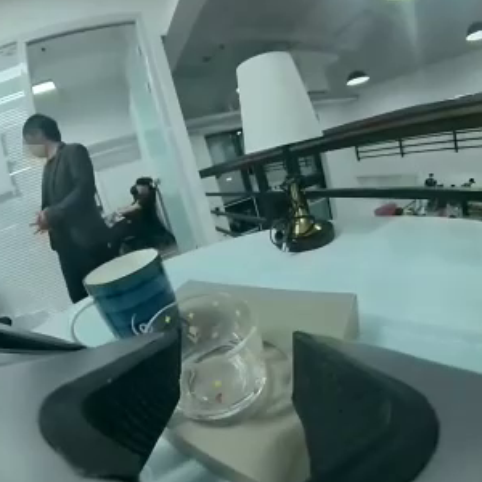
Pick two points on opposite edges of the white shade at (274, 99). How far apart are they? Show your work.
True size: about 12.0 cm
Edges: (241, 107), (306, 92)
Size in pixels = sqrt((306 - 241)^2 + (107 - 92)^2) = 67 px
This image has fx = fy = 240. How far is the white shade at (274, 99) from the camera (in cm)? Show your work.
Depth = focal length * true size / size in pixels = 240 * 12.0 / 67 = 43.0 cm
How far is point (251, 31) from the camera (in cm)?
330.9
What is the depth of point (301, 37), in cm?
366.4
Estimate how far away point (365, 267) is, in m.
0.34
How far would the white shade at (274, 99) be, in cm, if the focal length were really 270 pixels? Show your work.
Depth = focal length * true size / size in pixels = 270 * 12.0 / 67 = 48.4 cm
